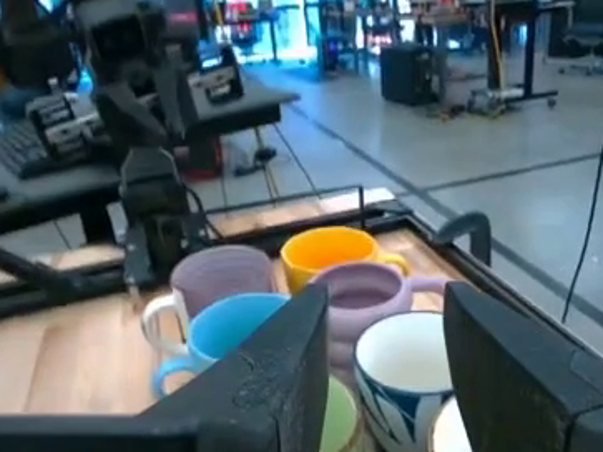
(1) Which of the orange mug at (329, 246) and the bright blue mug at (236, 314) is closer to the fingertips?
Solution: the bright blue mug
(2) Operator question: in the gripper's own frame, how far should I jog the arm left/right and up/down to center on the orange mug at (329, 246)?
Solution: left 2.2 centimeters / down 16.5 centimeters
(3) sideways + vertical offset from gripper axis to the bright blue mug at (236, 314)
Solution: left 9.4 centimeters / down 17.4 centimeters
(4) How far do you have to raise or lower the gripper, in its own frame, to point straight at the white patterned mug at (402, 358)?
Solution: down 15.7 centimeters
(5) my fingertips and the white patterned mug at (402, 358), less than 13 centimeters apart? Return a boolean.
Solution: false
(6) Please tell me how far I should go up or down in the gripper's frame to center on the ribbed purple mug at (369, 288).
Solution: down 16.5 centimeters
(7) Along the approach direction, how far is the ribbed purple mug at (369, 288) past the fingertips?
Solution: 30.3 centimeters
